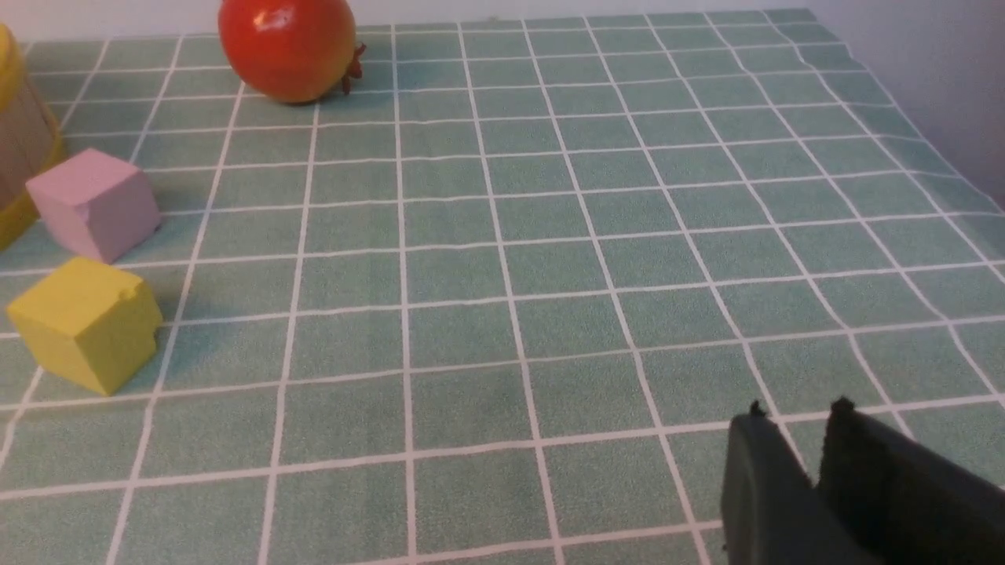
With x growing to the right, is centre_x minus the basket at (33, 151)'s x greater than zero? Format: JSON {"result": "yes"}
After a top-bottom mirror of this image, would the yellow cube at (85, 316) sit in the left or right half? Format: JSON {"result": "left"}
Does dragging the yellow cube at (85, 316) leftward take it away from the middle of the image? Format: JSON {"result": "yes"}
